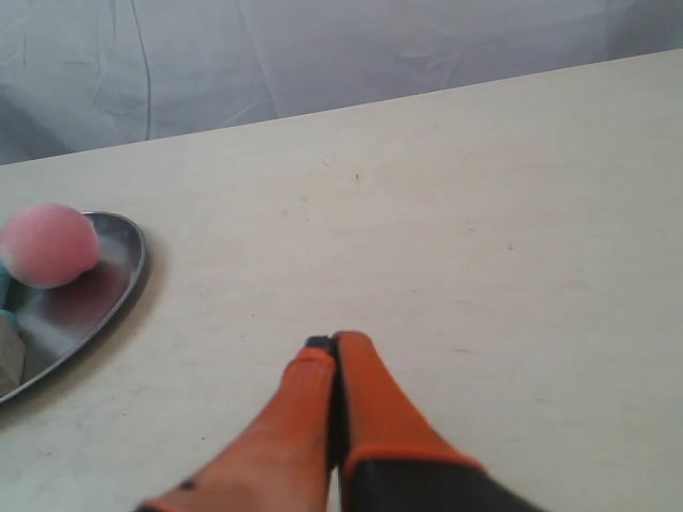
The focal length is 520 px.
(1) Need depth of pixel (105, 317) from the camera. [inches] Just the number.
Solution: 16.9
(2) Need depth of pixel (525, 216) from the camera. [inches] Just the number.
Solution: 16.6
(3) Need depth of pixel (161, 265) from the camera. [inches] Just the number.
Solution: 19.0
